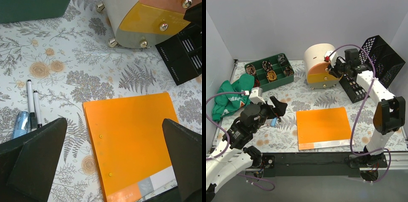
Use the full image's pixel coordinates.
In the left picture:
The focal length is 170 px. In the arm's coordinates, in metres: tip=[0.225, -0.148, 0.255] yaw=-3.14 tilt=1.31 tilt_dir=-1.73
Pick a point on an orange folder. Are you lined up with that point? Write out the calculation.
Orange folder: pixel (131, 134)
Where the gripper would land if lowered straight down: (54, 147)
Gap right in the image ≈ 0.187 m
Gap up in the image ≈ 0.045 m
Image right, in the arm's axes = (cos(yaw), sin(yaw)) = (cos(-3.14), sin(-3.14)) = (-1.000, -0.002)
Image up, in the arm's axes = (-sin(yaw), cos(yaw)) = (0.002, -1.000)
Move = gap right × image right + gap up × image up = 0.187 × (-1.000, -0.002) + 0.045 × (0.002, -1.000) = (-0.187, -0.045) m
Goal = tip + move = (0.225, -0.148) + (-0.187, -0.045) = (0.038, -0.193) m
Distance to move = √((-0.187)² + (-0.045)²) = 0.192 m
Lined up (within 0.02 m)? 0.192 ≥ 0.02, so no
